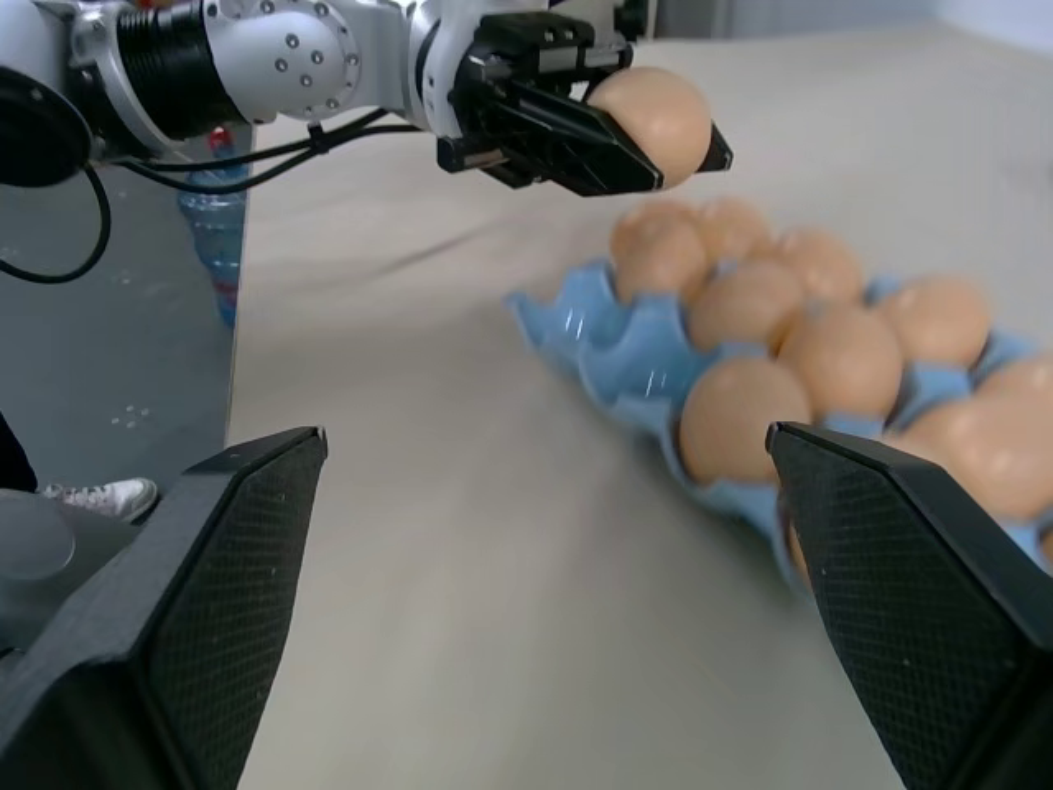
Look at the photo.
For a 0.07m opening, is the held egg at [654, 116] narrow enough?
yep

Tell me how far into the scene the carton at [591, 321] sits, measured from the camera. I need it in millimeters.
The carton at [591, 321] sits 284mm from the camera.

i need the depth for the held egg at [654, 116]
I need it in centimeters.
The held egg at [654, 116] has a depth from the camera of 22.3cm.

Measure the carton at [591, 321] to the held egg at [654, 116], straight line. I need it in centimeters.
A string stretched from the carton at [591, 321] to the held egg at [654, 116] would measure 9.0cm.

